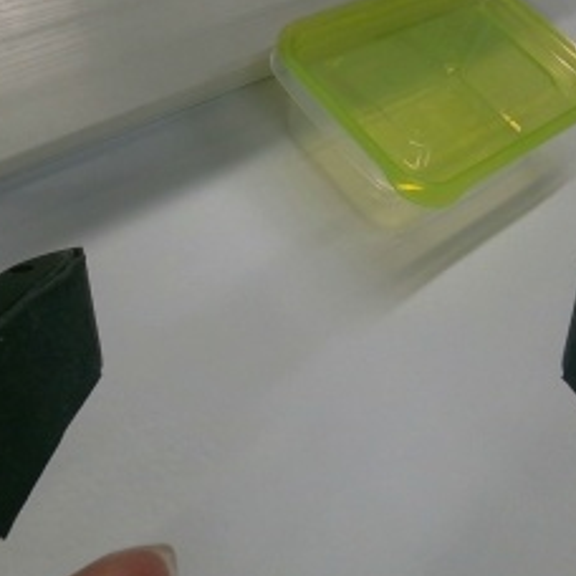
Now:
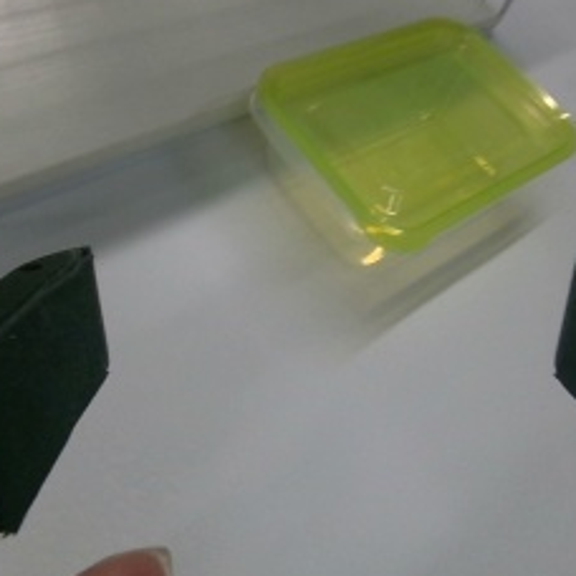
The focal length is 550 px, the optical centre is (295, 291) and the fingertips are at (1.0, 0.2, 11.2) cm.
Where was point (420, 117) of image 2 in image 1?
[446, 71]
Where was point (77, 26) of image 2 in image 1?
out of view
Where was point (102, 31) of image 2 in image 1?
out of view
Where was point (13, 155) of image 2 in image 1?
[32, 123]
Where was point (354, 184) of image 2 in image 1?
[382, 141]
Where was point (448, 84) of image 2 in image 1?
[473, 37]
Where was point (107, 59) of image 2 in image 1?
[122, 24]
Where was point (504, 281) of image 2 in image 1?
[535, 239]
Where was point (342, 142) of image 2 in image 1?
[368, 99]
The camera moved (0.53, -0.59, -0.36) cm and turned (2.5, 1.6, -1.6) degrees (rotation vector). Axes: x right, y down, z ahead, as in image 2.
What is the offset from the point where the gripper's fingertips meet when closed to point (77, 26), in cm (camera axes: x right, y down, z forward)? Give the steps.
Same point in image 1: out of view, so can't triangulate
Depth ≈ 29.5 cm
Right of the camera = (x - centre x) × depth / focal length = (77 - 295) × 29.5 / 550 = -11.7 cm
Down from the camera = (y - centre y) × depth / focal length = (26 - 291) × 29.5 / 550 = -14.2 cm
From the fingertips = (right, down, depth) - fingertips = (-11.7, -14.2, 29.5) - (1.0, 0.2, 11.2) = (-12.7, -14.4, 18.3) cm
Between the fingers? no
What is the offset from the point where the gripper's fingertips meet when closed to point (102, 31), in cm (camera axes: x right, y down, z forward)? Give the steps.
Same point in image 1: out of view, so can't triangulate
Depth ≈ 29.7 cm
Right of the camera = (x - centre x) × depth / focal length = (102 - 295) × 29.7 / 550 = -10.4 cm
Down from the camera = (y - centre y) × depth / focal length = (31 - 291) × 29.7 / 550 = -14.0 cm
From the fingertips = (right, down, depth) - fingertips = (-10.4, -14.0, 29.7) - (1.0, 0.2, 11.2) = (-11.4, -14.2, 18.5) cm
Between the fingers? no
